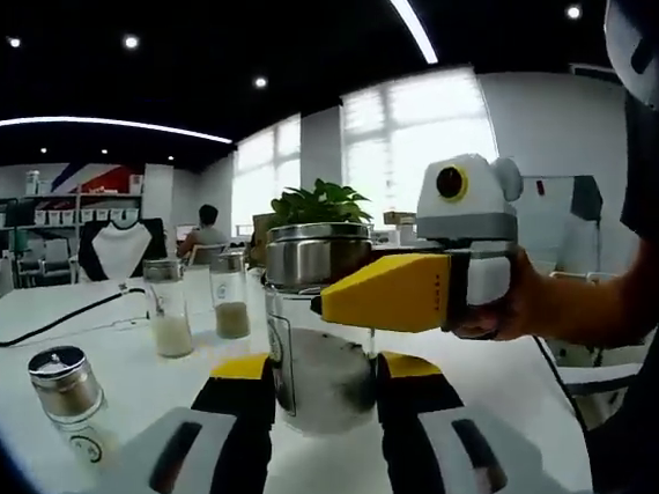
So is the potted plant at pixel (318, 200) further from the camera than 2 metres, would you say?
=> No
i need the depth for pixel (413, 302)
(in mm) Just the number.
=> 70
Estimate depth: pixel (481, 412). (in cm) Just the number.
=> 5.2
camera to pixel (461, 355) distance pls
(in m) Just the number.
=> 0.243
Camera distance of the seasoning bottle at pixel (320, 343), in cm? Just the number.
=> 8.0
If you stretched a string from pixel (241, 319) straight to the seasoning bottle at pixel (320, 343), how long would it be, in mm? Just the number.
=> 286
